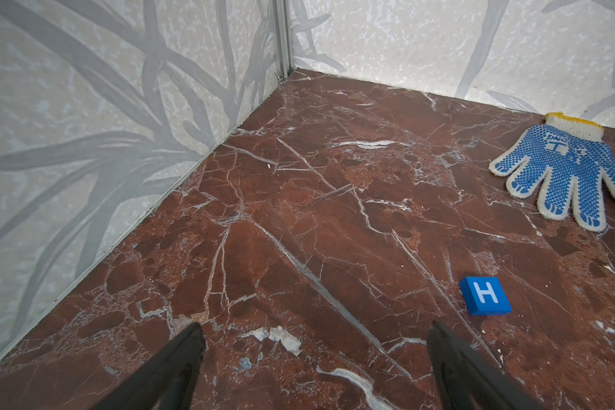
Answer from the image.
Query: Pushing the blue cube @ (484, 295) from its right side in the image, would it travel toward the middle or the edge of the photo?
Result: The middle
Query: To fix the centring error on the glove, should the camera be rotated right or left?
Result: Right
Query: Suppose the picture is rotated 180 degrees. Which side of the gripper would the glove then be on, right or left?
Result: Left
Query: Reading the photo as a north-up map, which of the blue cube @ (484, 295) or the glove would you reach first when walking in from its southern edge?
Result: The blue cube
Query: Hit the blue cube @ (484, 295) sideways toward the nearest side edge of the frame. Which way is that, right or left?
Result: Right
